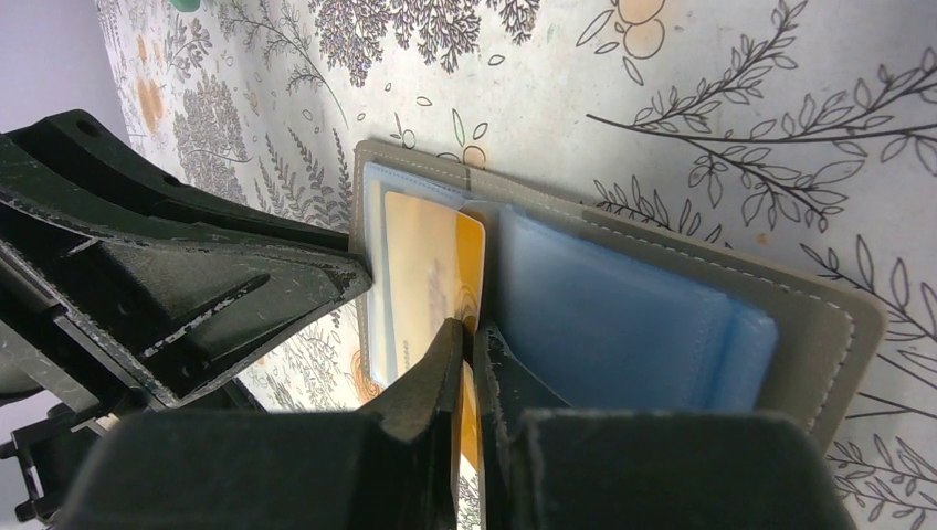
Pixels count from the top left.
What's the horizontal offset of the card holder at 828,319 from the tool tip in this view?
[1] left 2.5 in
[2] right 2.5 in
2
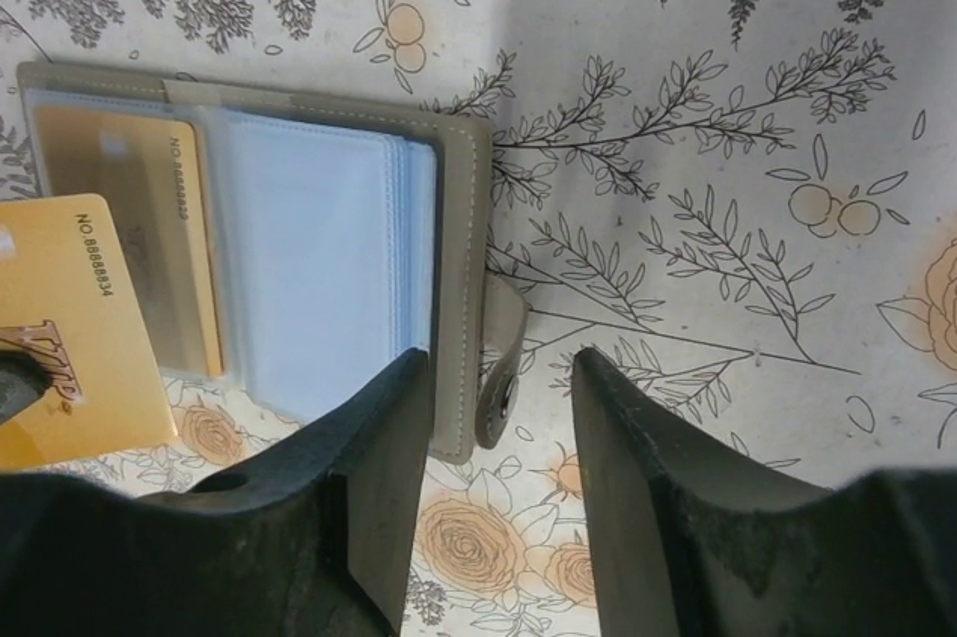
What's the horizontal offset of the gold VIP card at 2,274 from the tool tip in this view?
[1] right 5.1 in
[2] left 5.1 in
2
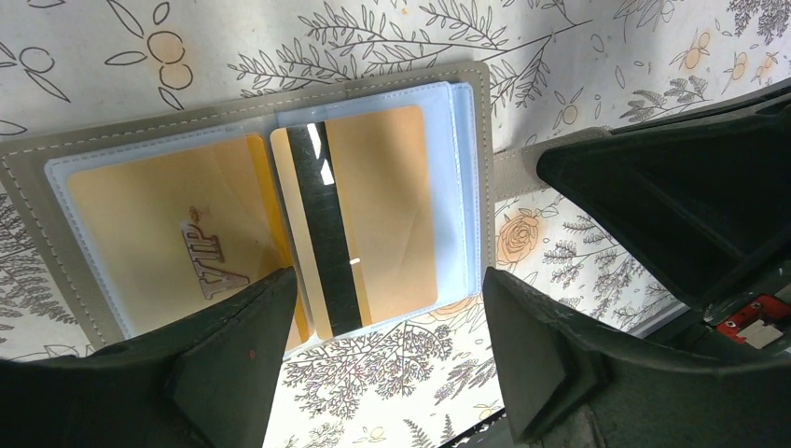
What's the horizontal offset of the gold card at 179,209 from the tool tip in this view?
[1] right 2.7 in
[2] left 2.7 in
2
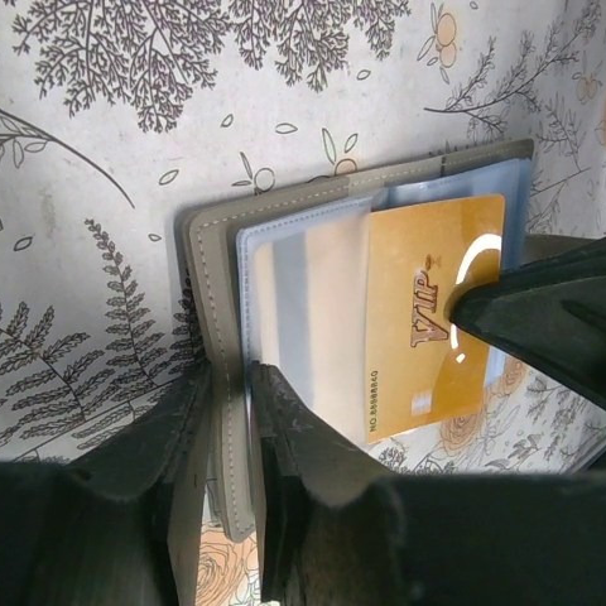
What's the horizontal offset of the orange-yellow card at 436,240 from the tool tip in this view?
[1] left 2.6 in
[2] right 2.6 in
2
